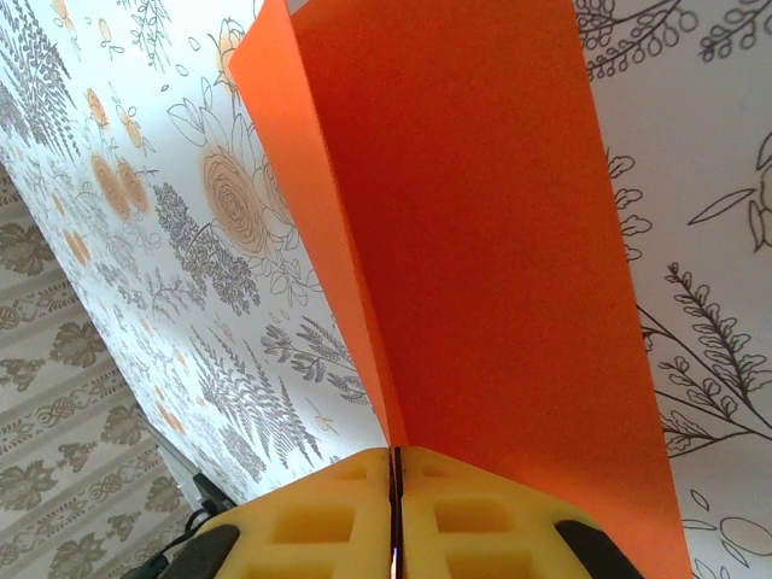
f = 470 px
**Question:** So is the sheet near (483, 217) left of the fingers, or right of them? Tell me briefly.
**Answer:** Compared with the jaws, the sheet near (483, 217) is off to the right.

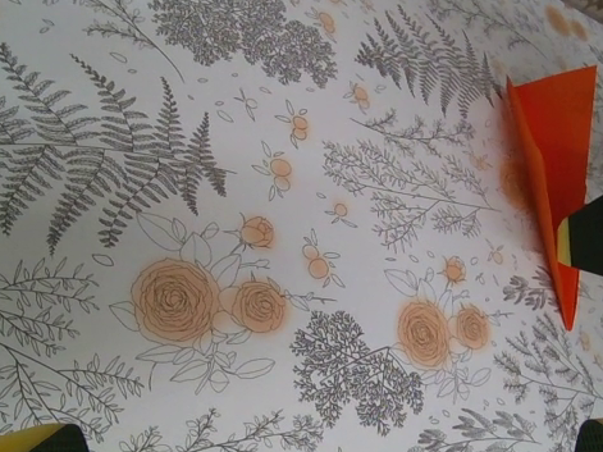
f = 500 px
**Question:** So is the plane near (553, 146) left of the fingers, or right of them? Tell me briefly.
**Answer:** Compared with the jaws, the plane near (553, 146) is off to the right.

